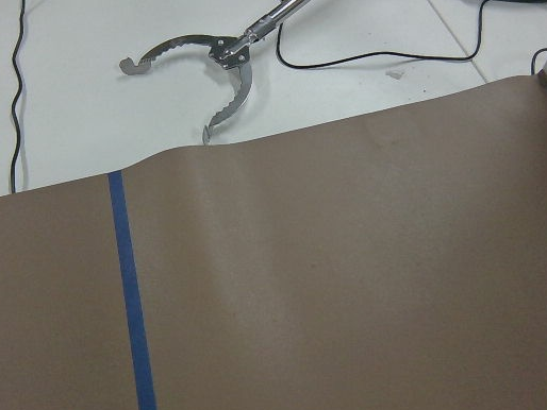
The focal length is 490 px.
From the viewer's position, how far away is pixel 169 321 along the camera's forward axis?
12.52 inches

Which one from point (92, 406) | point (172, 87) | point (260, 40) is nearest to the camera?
point (92, 406)

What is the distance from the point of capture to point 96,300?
1.066ft

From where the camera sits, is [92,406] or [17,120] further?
[17,120]

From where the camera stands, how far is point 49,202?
36.1 cm

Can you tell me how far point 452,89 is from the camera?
562mm

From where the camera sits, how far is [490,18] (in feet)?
2.042

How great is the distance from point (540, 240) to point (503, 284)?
0.152ft

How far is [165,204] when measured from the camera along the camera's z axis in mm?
361

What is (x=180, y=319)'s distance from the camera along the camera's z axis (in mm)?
318

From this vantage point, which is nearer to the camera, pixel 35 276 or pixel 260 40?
pixel 35 276

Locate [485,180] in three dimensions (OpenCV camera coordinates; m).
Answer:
(0.160, -0.019, 0.373)

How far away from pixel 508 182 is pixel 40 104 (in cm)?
47.7

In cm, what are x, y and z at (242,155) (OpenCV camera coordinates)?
(-2.4, -3.8, 38.3)

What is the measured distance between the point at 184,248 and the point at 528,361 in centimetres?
23.0

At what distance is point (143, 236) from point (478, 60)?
0.456 metres

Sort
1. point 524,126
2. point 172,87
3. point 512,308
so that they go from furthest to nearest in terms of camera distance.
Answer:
1. point 172,87
2. point 524,126
3. point 512,308

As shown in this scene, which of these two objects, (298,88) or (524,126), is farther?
(298,88)

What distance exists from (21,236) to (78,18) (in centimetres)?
38.2

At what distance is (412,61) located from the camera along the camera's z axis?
0.585m

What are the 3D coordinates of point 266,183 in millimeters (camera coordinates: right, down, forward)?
(-5, -16, 371)

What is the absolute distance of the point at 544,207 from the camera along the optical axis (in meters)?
0.361

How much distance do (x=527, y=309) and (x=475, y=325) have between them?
3.8cm
